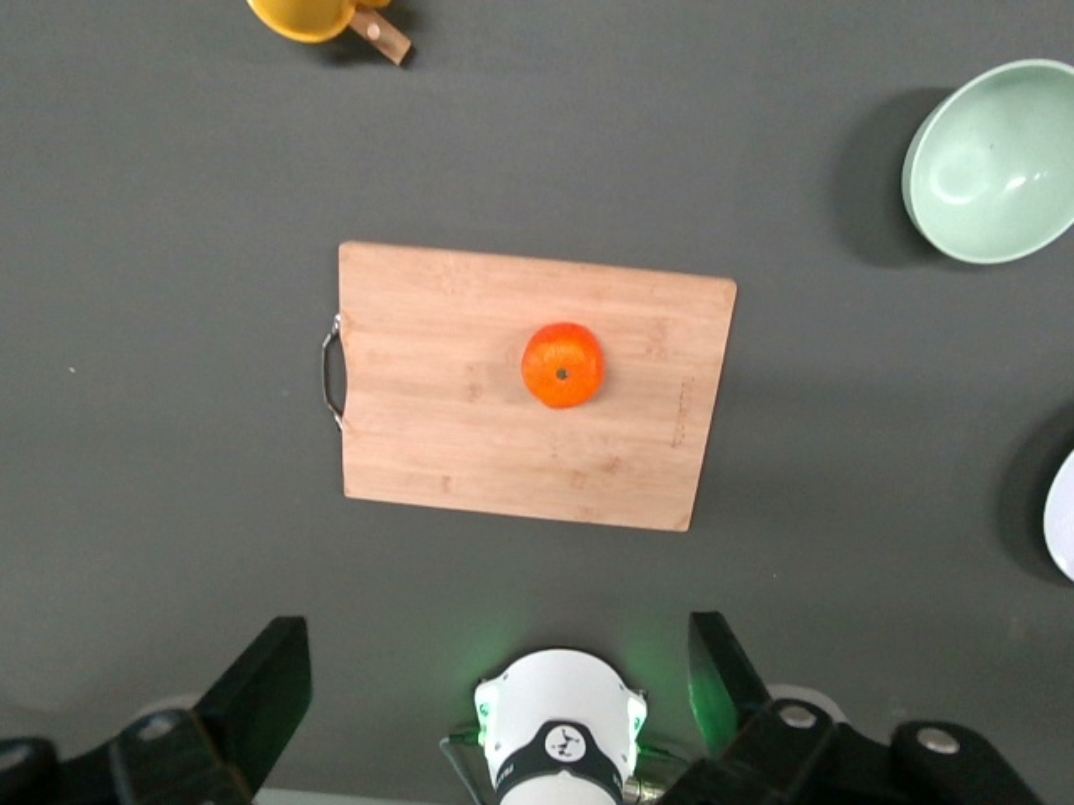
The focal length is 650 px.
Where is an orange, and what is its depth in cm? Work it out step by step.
Pixel: (561, 359)
Edge pixels: (563, 322), (563, 406)
Apparent size = 406 - 322 = 84 px
Actual size ≈ 7.0 cm
Distance = focal length × actual size / apparent size = 650 × 7.0 / 84 = 54.2 cm
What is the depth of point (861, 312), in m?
0.552
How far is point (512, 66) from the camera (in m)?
0.496
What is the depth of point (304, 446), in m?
0.617
